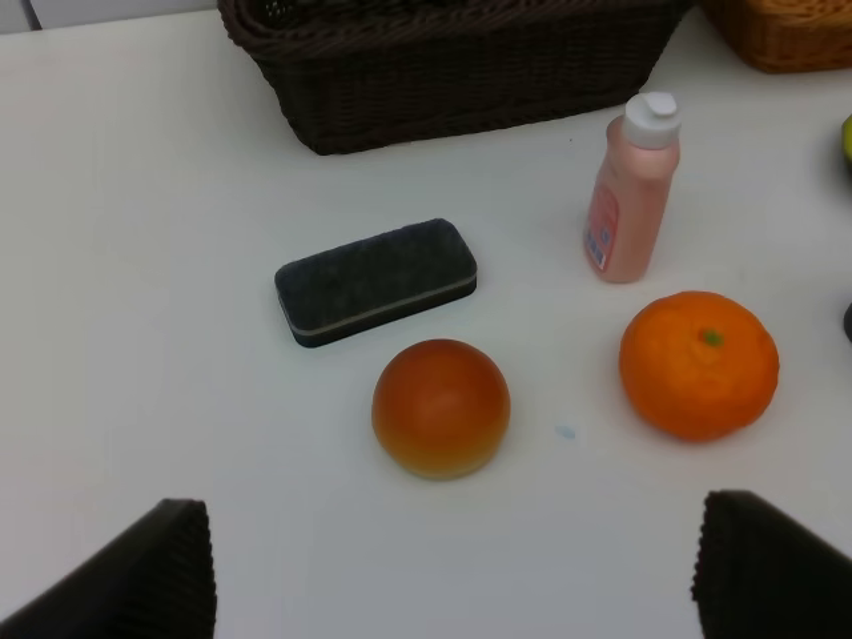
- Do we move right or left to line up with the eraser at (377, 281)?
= left
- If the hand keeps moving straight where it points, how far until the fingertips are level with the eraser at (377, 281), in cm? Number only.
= 29
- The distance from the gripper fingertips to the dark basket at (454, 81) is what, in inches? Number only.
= 15
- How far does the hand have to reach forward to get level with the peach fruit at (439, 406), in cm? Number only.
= 20
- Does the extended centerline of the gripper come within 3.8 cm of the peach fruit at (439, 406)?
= no
